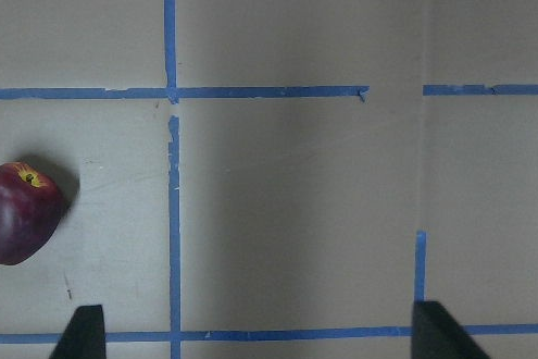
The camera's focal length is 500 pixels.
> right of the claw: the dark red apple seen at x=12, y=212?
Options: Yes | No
No
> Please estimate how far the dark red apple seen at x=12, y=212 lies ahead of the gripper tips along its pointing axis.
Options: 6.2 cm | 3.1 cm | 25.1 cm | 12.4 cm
25.1 cm
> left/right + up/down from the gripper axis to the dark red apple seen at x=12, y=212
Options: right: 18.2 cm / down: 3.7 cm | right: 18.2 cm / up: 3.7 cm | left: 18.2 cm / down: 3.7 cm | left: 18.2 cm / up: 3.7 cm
left: 18.2 cm / down: 3.7 cm
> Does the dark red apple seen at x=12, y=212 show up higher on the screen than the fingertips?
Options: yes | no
yes
